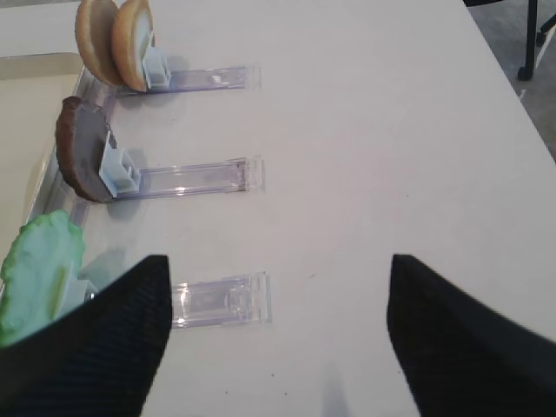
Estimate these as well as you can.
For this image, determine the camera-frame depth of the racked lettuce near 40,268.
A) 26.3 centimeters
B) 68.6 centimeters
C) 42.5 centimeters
A)
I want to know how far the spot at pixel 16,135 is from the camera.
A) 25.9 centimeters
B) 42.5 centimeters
B)
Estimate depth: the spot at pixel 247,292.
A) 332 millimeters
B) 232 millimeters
A)
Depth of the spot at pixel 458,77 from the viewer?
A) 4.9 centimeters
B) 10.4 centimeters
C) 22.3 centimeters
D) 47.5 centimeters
D)
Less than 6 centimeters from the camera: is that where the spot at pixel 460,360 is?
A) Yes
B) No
B)
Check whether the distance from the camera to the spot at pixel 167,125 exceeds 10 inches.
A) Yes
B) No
A)
